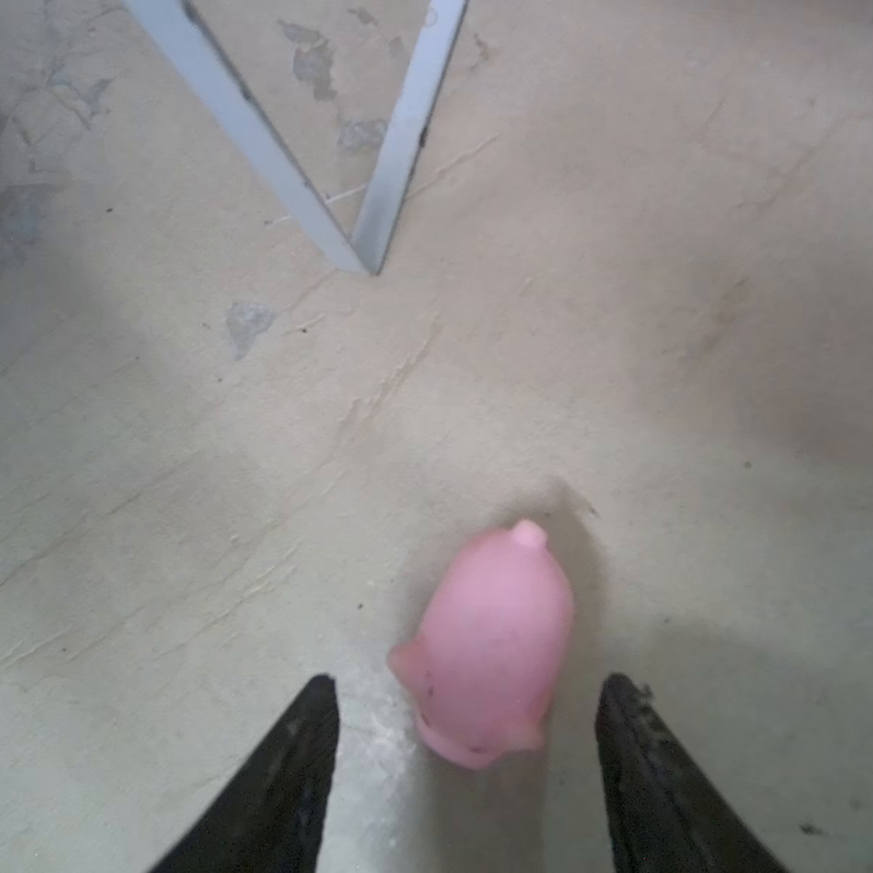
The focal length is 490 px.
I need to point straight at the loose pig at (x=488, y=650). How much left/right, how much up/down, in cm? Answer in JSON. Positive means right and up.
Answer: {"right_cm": 0.5, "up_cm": 0.7}
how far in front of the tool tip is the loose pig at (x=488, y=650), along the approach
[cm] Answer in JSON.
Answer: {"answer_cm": 0.7}
